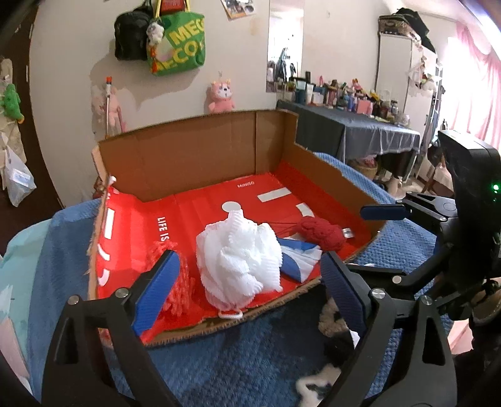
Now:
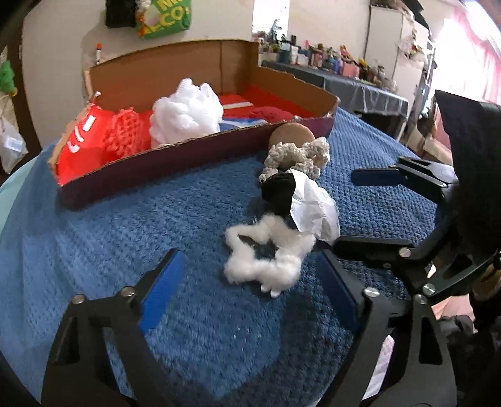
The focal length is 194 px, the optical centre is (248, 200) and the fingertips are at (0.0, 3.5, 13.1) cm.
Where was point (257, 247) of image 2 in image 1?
[319, 389]
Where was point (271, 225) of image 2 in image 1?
[330, 375]
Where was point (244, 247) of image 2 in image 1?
[310, 393]
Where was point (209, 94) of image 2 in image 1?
[266, 233]
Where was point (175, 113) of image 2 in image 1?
[236, 275]
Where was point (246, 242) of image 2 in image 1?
[311, 388]
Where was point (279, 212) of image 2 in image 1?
[337, 364]
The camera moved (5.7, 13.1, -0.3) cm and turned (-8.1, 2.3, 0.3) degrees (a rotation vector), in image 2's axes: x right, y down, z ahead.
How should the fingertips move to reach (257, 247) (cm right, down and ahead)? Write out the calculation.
Same point in image 1: (319, 389)
Lens distortion: too large to triangulate
Depth by eye ≈ 13.7 cm
Right of the camera = (x − centre x) × depth / focal length = (257 − 248) × 13.7 / 194 = 0.6 cm
Down from the camera = (y − centre y) × depth / focal length = (247 − 200) × 13.7 / 194 = 3.3 cm
From the fingertips = (right, down, depth) − fingertips = (0.6, 3.3, 13.7) − (0.0, 3.5, 13.1) = (0.6, -0.2, 0.6) cm
Would the fingertips close on that exact spot? maybe
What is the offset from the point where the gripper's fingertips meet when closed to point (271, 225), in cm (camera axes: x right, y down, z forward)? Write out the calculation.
Same point in image 1: (330, 375)
Lens distortion: too large to triangulate
Depth by eye ≈ 14.3 cm
Right of the camera = (x − centre x) × depth / focal length = (271 − 248) × 14.3 / 194 = 1.7 cm
Down from the camera = (y − centre y) × depth / focal length = (225 − 200) × 14.3 / 194 = 1.8 cm
From the fingertips = (right, down, depth) − fingertips = (1.7, 1.8, 14.3) − (0.0, 3.5, 13.1) = (1.7, -1.7, 1.2) cm
Would the fingertips close on that exact spot? no
